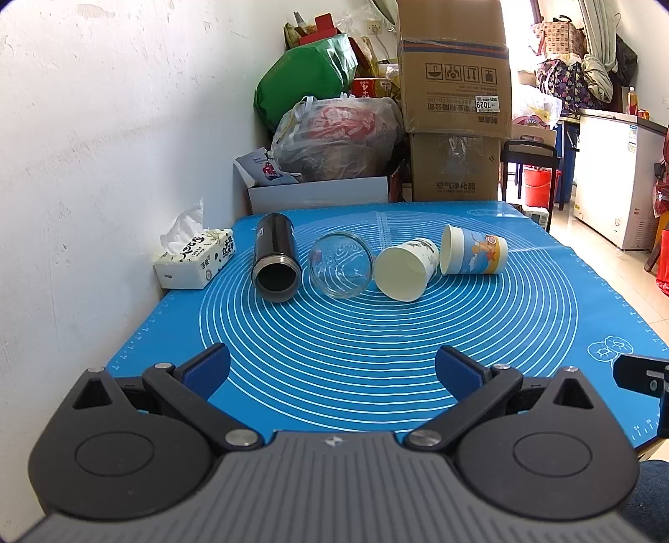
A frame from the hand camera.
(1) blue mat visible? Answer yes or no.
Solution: yes
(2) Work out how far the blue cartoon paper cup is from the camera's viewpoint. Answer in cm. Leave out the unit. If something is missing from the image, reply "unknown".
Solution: 38.2
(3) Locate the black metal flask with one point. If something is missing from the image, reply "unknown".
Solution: column 274, row 255
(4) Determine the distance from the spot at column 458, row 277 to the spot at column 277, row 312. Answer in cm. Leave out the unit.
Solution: 25.0
